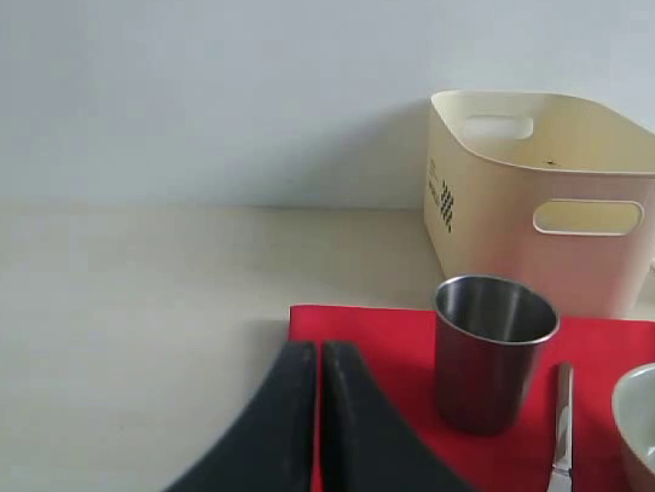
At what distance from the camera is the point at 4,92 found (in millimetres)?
638

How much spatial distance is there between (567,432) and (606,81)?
1.417ft

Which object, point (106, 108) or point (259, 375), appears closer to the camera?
point (259, 375)

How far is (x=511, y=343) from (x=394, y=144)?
369 millimetres

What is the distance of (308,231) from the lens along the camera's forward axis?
0.659m

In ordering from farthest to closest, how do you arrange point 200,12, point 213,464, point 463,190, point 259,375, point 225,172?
point 225,172 > point 200,12 > point 463,190 > point 259,375 > point 213,464

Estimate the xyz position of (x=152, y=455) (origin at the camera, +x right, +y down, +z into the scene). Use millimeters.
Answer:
(-108, 129, 374)

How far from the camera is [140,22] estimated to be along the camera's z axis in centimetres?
60.6

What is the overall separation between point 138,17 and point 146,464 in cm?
44.5

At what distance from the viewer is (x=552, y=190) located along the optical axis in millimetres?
450

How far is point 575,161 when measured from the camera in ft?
2.149

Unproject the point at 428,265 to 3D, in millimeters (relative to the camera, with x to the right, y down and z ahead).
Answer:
(102, 19, 606)

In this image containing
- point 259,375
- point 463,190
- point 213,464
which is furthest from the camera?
point 463,190

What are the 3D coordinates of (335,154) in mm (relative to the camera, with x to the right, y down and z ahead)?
(9, -106, 681)

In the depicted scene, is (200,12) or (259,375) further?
(200,12)

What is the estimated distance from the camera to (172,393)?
0.423 meters

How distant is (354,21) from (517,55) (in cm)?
18.0

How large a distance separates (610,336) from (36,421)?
0.432 meters

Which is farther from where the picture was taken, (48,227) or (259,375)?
(48,227)

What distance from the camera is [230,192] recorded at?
70.1 centimetres

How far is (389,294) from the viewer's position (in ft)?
1.803

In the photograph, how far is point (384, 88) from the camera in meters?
0.647

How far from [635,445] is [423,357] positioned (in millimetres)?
157
